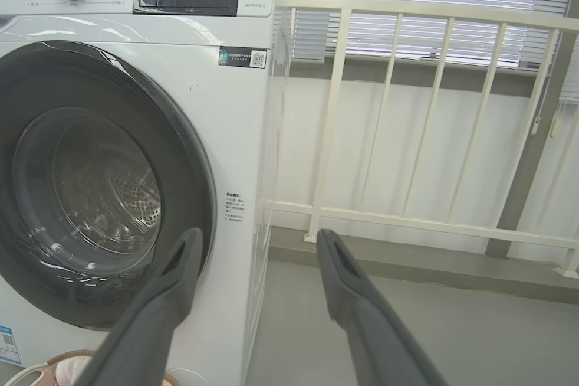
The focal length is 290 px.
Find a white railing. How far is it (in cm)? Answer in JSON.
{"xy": [398, 8], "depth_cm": 103.9}
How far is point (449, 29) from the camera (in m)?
1.077
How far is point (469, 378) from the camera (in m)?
0.799
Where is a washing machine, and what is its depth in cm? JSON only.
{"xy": [110, 77], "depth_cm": 41.0}
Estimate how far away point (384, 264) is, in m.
1.307
